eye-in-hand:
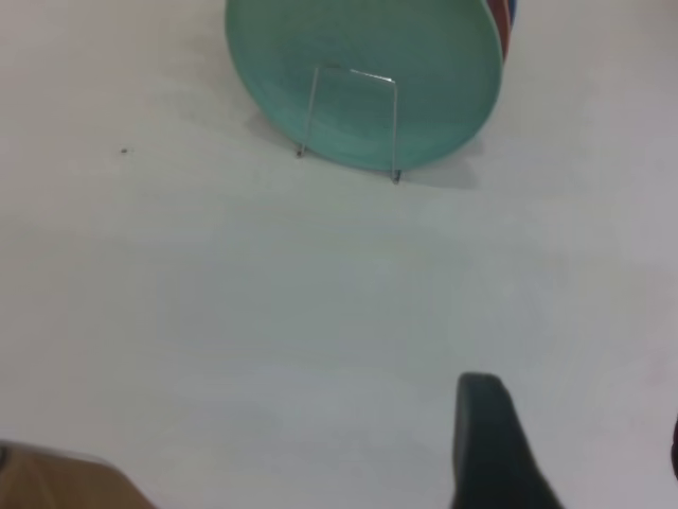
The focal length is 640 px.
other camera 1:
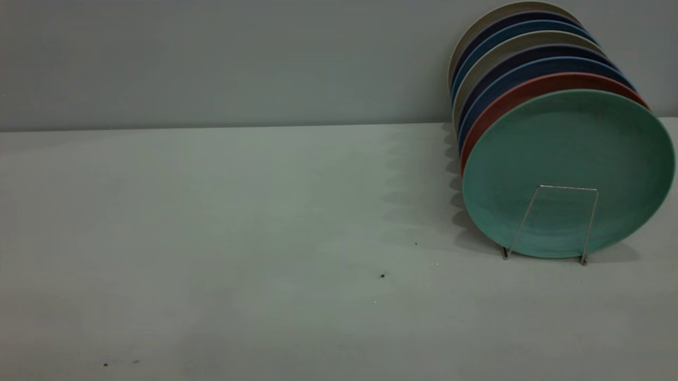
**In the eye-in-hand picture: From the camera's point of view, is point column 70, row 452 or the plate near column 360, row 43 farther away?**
The plate near column 360, row 43.

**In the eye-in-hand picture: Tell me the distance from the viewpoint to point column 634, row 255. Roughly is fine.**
51 centimeters.

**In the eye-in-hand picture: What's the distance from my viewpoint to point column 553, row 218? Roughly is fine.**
53 centimeters.

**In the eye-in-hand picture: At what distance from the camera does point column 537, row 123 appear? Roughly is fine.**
58 centimeters.

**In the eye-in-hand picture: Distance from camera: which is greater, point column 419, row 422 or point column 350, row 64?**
Point column 350, row 64.

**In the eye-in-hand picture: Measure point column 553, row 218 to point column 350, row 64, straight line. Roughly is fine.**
21 centimeters.

